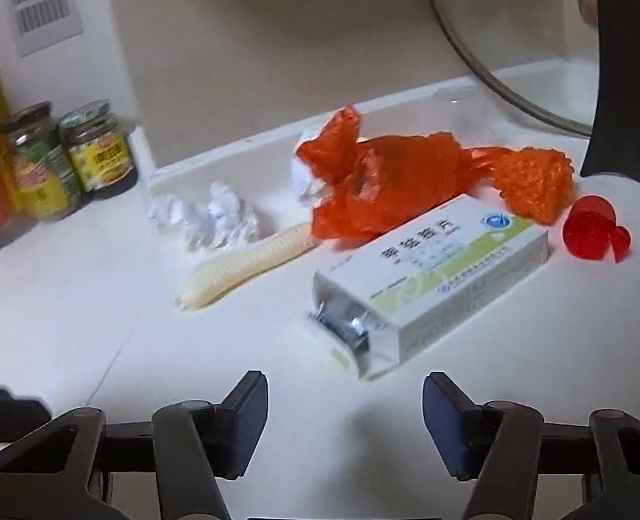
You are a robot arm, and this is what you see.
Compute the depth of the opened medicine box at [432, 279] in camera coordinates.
About 0.254 m.
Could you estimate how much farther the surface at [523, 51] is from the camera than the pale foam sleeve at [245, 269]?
About 0.145 m.
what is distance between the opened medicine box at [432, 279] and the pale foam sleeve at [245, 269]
About 0.132 m.
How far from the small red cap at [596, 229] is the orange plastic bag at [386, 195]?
About 0.133 m.
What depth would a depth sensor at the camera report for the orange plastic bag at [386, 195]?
About 0.299 m.
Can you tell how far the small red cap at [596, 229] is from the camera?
About 0.273 m.
